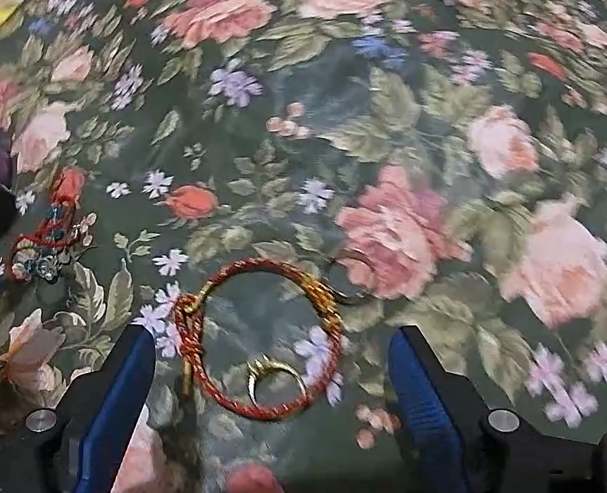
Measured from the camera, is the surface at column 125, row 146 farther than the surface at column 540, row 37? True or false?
false
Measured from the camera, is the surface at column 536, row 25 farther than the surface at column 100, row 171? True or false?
true
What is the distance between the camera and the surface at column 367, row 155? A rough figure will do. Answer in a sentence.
Its depth is about 187 millimeters.
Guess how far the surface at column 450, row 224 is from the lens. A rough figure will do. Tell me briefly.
174 millimeters or so.
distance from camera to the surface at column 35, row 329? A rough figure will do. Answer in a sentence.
Its depth is about 157 millimeters.
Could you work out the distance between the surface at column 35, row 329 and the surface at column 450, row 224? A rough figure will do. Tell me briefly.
Looks like 180 millimeters.
